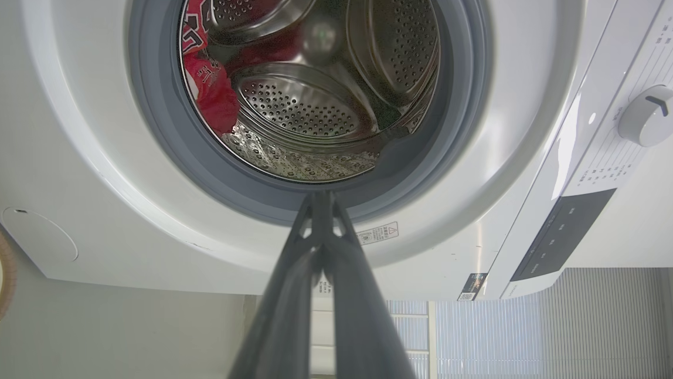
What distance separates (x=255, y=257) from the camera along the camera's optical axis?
16.51 inches

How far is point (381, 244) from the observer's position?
1.340 ft

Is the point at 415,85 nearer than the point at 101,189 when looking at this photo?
No

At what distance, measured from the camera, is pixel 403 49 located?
23.50 inches

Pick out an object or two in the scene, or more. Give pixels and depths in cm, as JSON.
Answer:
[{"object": "clothes", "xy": [206, 80], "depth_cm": 46.0}]

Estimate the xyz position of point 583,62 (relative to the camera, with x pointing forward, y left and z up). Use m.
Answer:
(0.248, -0.215, 0.110)

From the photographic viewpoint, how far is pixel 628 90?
26.5 cm

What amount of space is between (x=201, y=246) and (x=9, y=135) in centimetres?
25.0

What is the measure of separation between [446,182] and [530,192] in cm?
9.2

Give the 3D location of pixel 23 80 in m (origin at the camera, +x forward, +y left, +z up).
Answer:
(0.261, 0.311, 0.108)

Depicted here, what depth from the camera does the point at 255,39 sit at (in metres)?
0.614

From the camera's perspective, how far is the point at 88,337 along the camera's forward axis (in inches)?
22.45

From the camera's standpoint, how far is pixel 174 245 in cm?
38.9

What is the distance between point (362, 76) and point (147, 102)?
468 millimetres

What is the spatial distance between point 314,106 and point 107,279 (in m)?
0.536

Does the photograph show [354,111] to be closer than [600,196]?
No

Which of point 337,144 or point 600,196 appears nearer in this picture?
point 600,196

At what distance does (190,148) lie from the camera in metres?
0.332
